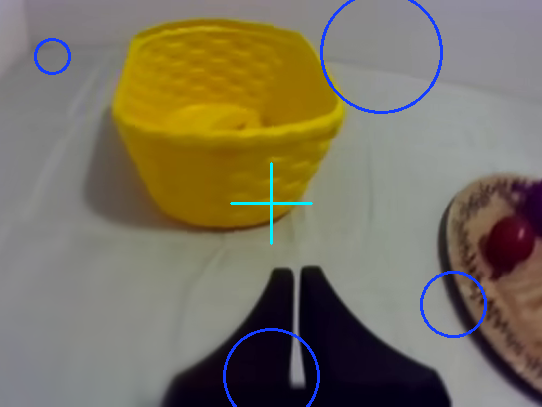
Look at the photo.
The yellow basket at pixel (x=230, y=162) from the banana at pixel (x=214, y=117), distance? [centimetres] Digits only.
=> 21.5
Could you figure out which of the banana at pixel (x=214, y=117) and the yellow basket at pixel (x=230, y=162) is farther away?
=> banana
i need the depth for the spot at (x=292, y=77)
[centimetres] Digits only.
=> 46.4
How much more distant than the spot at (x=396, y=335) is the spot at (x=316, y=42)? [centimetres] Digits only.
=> 34.2
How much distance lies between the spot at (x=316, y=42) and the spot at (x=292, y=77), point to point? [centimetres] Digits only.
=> 23.8
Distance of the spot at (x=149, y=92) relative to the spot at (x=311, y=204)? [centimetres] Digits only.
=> 21.7
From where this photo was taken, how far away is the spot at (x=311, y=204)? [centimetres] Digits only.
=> 42.9
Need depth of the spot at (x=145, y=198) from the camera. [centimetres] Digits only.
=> 41.1
